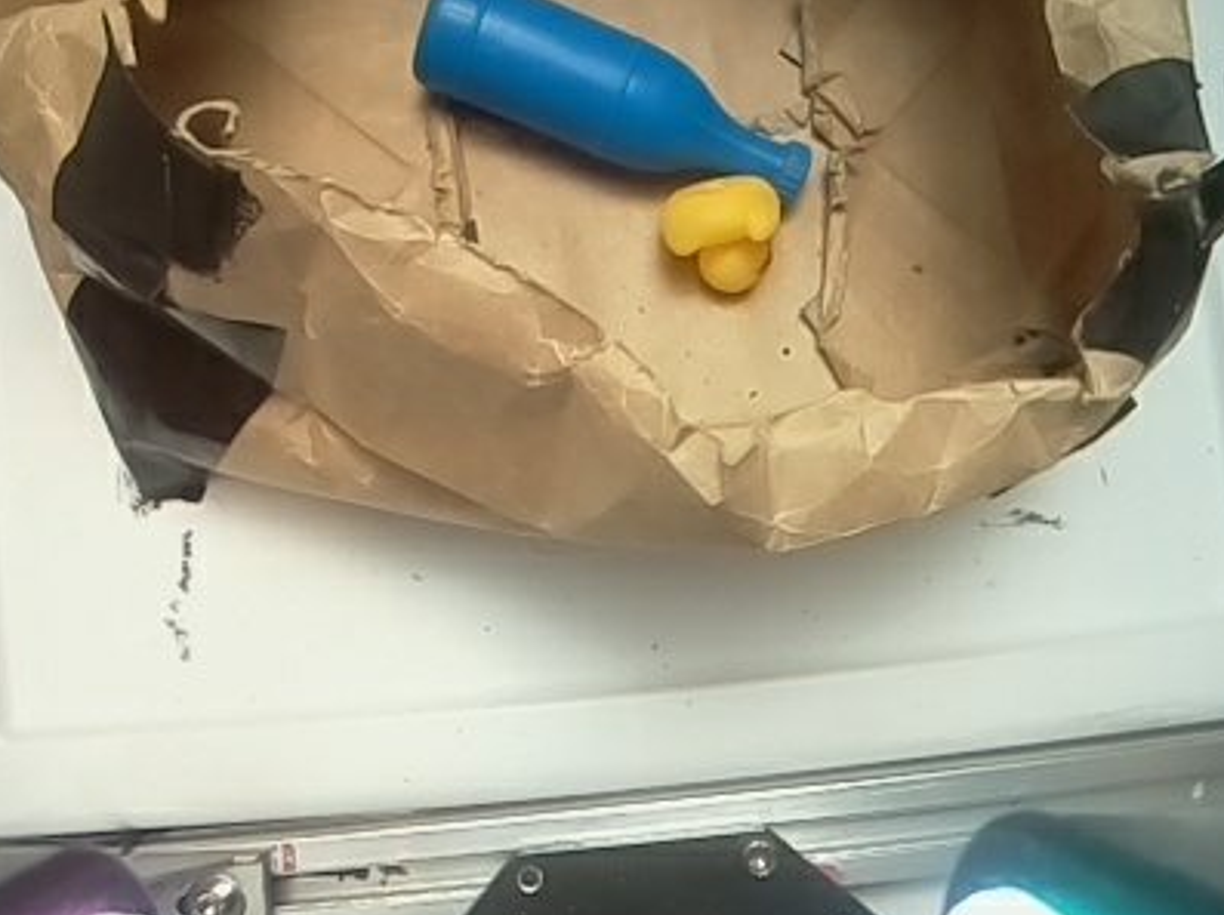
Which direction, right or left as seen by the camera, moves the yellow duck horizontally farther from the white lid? Right.
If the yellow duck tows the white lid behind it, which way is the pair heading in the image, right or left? Right.
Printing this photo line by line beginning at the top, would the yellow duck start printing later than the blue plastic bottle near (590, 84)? Yes.
